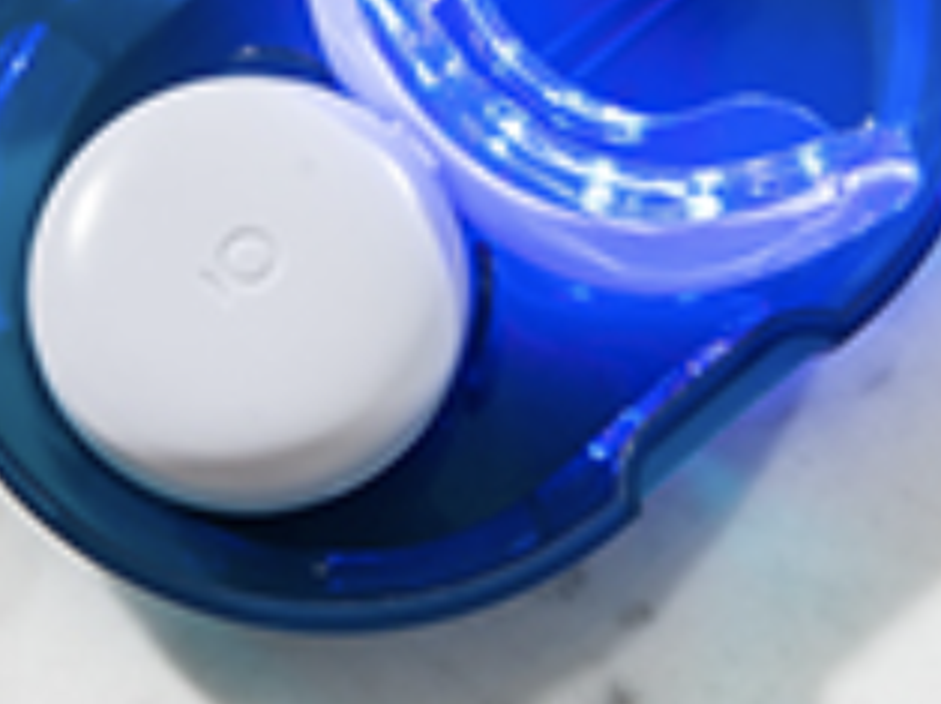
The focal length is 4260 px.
At what distance from the camera does the white circular cap at 247,295 appear?
=> 38 centimeters.
How far is the white circular cap at 247,295 away from the point at 561,151?
=> 3 centimeters.
Estimate the camera's range to the point at 244,283.
=> 38 centimeters.
